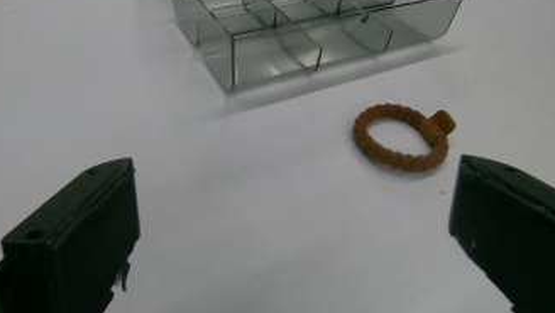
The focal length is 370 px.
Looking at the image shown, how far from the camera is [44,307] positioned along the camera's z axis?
0.191 feet

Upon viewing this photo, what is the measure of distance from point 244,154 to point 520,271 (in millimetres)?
144

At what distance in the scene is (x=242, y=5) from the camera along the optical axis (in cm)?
31.2

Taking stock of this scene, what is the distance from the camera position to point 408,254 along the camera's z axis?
0.170 m

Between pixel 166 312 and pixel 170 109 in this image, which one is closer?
pixel 166 312

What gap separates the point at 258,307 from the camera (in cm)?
14.7

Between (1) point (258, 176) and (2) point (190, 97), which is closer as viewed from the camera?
(1) point (258, 176)

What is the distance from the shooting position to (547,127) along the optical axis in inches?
9.48

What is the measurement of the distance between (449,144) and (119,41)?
0.784ft

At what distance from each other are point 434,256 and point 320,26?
13.8cm

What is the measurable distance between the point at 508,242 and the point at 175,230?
0.130 m

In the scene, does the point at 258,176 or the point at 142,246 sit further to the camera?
the point at 258,176

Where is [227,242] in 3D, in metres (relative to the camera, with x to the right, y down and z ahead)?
(-0.023, 0.039, 0.165)

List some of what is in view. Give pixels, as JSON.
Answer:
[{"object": "ring", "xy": [401, 136]}]

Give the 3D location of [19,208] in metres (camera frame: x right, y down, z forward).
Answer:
(-0.123, 0.025, 0.166)

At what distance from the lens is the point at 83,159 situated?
190mm

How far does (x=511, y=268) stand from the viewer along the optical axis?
8.0 centimetres

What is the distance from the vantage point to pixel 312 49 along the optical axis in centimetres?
23.0
